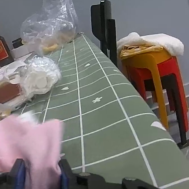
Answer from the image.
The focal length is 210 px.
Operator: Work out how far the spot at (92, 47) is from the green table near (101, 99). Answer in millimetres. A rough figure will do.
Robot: 376 mm
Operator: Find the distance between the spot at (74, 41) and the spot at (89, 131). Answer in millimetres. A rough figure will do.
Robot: 731 mm
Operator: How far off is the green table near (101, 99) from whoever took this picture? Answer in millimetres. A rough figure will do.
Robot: 276 mm
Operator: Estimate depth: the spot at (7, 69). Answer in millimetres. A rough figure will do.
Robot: 873 mm
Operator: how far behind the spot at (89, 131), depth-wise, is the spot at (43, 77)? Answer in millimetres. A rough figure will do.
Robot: 129 mm
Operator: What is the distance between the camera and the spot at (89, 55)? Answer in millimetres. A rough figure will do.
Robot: 529 mm
